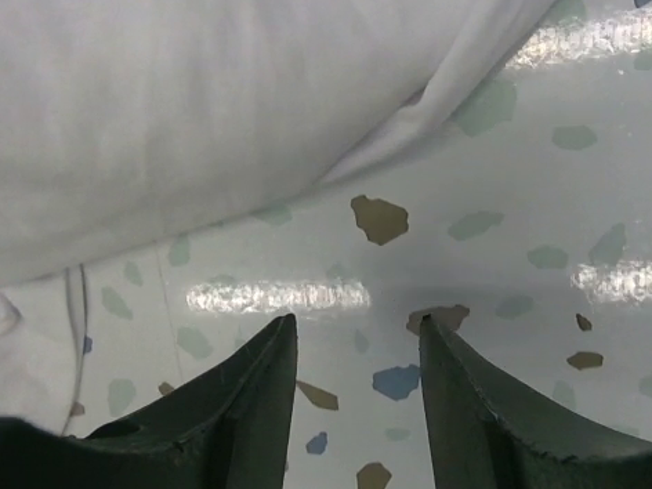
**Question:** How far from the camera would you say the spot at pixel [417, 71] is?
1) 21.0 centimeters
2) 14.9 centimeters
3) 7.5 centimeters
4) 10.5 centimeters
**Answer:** 2

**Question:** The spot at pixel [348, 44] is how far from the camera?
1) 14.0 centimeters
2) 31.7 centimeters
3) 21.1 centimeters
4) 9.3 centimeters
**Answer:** 1

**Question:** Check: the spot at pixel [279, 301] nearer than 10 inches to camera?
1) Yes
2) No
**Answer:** 1

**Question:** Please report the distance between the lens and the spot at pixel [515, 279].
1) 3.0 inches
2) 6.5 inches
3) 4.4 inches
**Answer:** 2

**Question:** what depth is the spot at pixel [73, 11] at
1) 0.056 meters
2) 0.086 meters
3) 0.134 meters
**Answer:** 3

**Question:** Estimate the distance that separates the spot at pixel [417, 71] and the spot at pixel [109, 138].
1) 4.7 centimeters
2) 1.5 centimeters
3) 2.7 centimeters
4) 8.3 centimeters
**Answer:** 4

